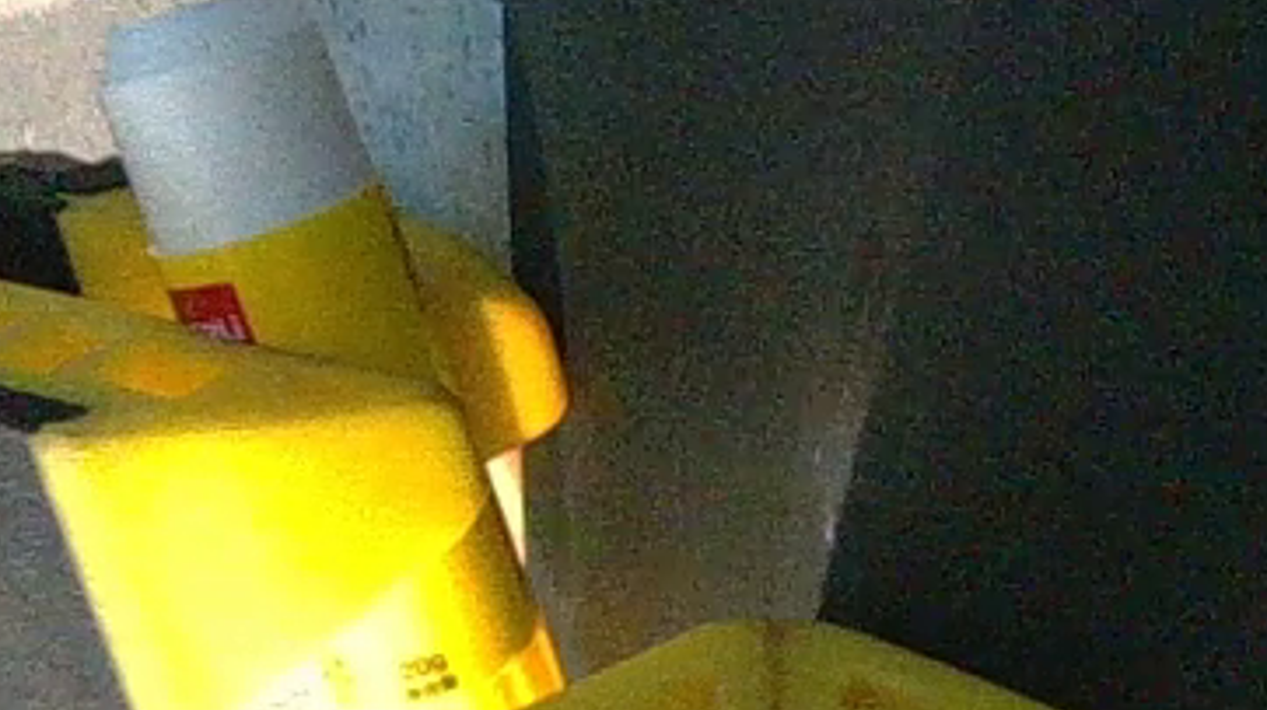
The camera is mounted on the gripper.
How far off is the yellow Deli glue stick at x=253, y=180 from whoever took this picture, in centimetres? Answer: It's roughly 13.5 cm from the lens.
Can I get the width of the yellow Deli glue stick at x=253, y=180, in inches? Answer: Looks like 0.9 in.
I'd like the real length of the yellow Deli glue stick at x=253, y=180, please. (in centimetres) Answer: I'd say 3.7 cm.
